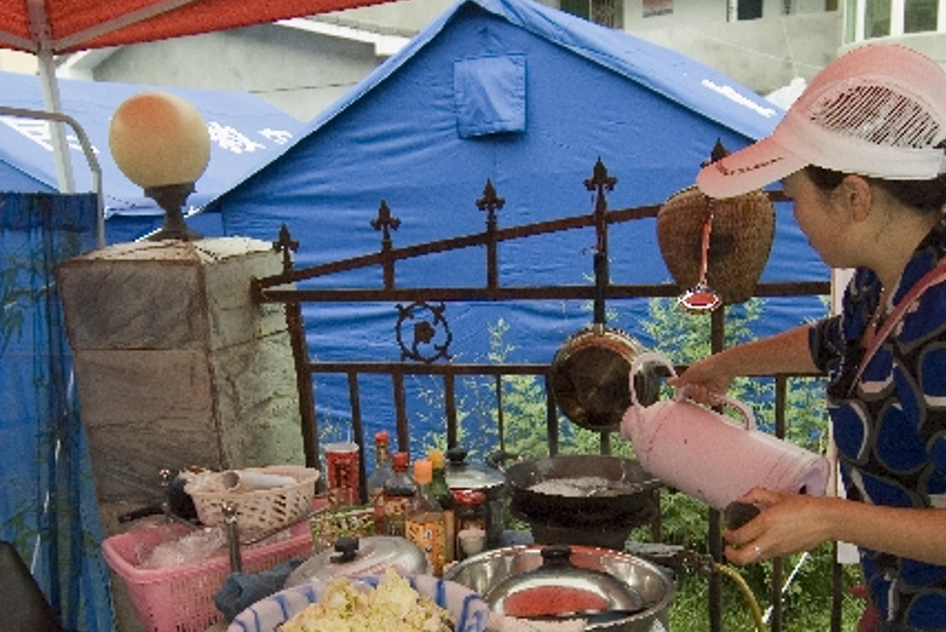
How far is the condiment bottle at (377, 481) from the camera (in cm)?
367.2
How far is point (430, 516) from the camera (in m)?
3.182
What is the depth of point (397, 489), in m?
3.314
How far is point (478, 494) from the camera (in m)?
3.383
